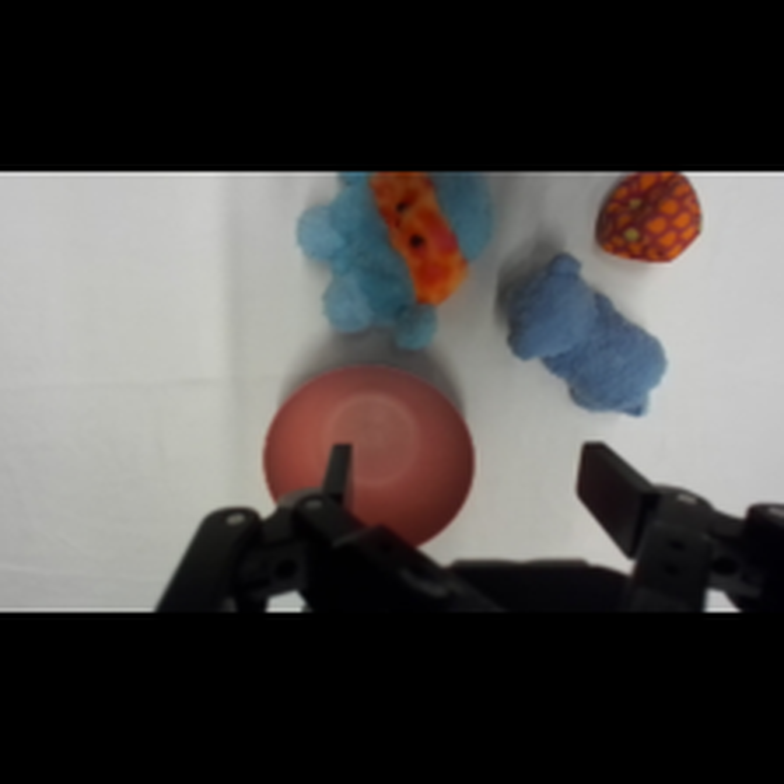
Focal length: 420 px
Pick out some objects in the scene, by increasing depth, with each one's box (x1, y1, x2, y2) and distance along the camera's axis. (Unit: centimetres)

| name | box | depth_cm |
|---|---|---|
| blue plush toy | [298, 172, 490, 350] | 29.5 |
| orange patterned ball | [598, 172, 704, 262] | 30.4 |
| blue plush toy | [508, 256, 668, 416] | 34.4 |
| pink bowl | [262, 368, 476, 546] | 41.3 |

